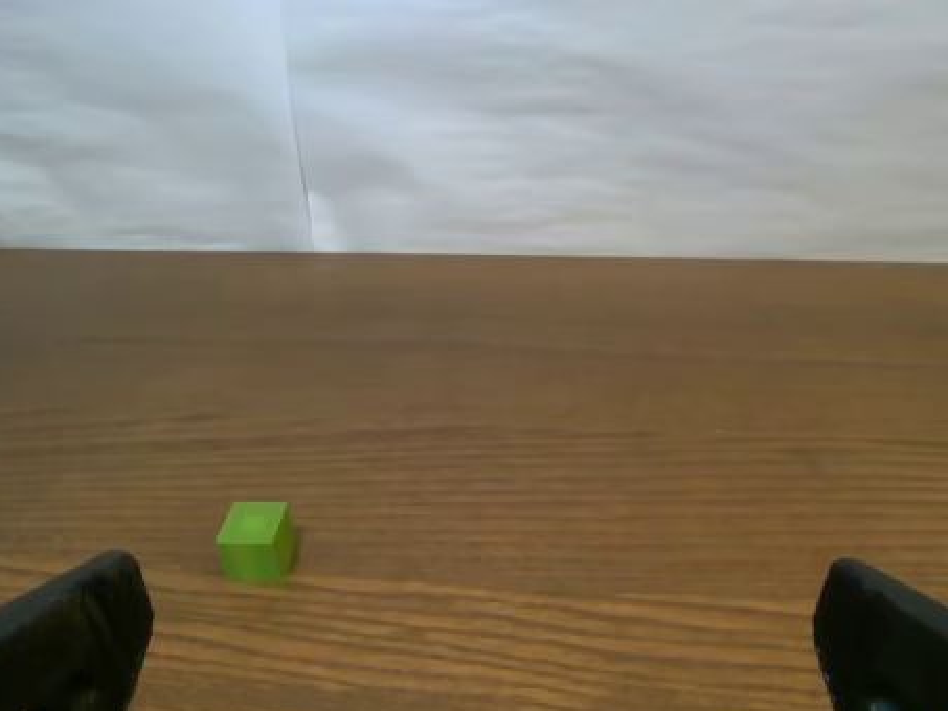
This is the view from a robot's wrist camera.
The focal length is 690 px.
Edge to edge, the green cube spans 34 mm.
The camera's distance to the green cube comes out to 306 mm.
